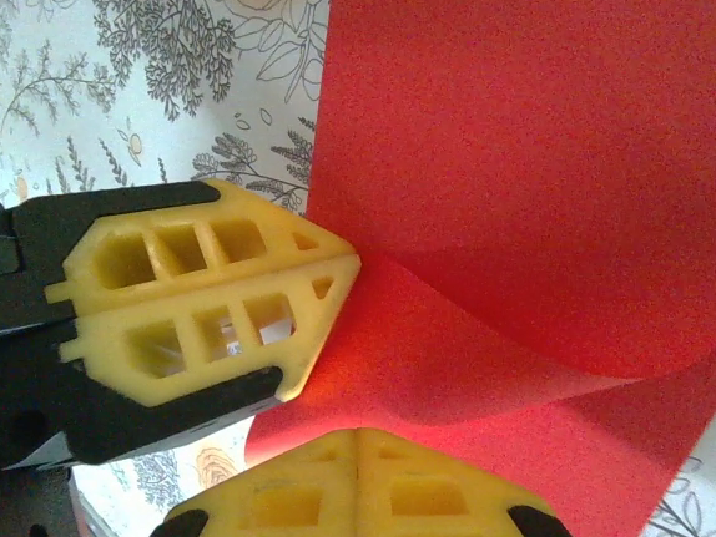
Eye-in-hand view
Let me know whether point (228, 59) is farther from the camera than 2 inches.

Yep.

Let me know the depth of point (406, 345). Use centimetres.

11.9

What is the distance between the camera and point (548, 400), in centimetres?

10.2

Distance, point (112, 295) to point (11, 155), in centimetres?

22.7

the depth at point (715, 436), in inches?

3.4

